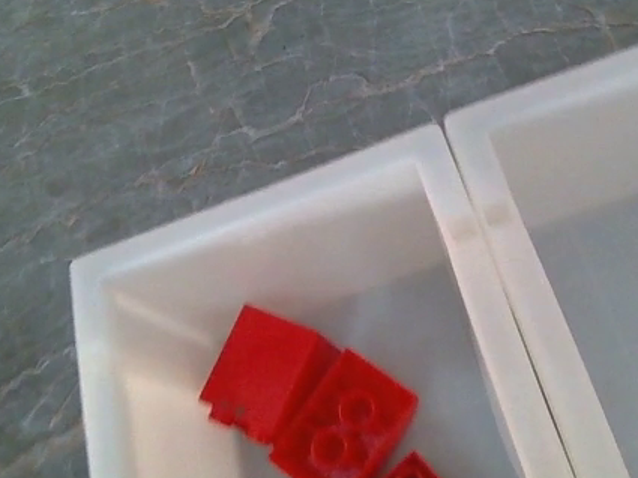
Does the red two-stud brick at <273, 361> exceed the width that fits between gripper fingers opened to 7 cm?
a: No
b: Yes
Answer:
a
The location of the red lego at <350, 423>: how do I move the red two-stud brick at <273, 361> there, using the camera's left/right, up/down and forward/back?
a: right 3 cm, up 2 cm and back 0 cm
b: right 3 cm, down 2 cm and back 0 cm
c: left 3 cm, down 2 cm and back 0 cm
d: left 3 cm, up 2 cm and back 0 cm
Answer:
b
